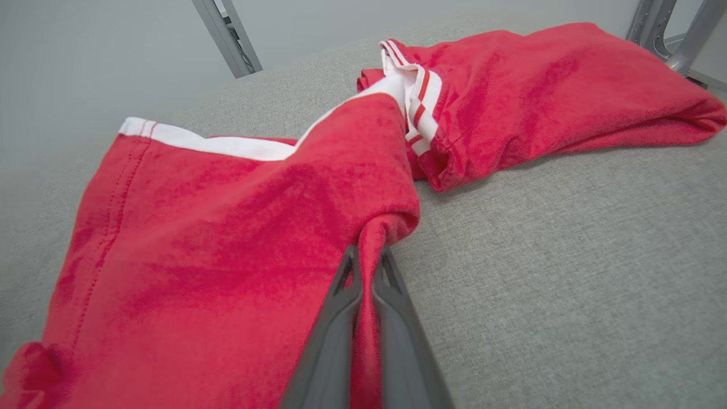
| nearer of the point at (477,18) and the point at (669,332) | the point at (669,332) |
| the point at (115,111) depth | 0.597 m |
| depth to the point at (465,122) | 0.164 m |
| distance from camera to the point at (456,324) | 0.114 m |
